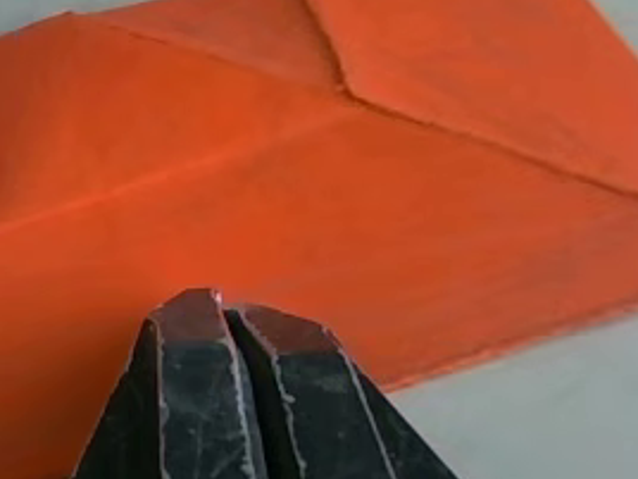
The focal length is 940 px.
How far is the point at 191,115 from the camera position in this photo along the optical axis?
0.405ft

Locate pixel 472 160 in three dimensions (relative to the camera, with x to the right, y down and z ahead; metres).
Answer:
(0.018, -0.010, 0.119)

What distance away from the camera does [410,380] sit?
0.10m

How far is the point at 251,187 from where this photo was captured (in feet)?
0.39

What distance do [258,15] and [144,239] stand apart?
0.04 m

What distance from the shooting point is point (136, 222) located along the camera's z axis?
0.12 m

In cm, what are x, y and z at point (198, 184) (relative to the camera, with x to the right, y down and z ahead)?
(-1.5, -0.7, 11.8)

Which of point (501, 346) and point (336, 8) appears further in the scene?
point (336, 8)

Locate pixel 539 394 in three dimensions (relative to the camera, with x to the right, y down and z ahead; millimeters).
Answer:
(23, 16, 105)

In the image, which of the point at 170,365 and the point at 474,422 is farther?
the point at 474,422

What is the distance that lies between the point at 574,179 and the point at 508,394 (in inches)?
1.16

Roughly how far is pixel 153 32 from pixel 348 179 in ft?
0.13

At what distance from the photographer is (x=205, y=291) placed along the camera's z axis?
86 mm

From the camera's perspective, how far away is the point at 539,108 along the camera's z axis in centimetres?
12.4

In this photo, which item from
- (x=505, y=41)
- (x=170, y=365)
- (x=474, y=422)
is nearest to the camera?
(x=170, y=365)

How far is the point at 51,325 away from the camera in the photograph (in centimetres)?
10.8

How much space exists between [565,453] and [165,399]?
0.161 feet

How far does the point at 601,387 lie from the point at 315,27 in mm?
61

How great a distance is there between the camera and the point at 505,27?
5.26 inches

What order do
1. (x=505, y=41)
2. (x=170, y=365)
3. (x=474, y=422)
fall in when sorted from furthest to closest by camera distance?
(x=505, y=41)
(x=474, y=422)
(x=170, y=365)

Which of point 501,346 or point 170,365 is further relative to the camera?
point 501,346

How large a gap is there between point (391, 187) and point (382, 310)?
0.058 feet

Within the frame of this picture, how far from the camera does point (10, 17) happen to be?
0.448 feet
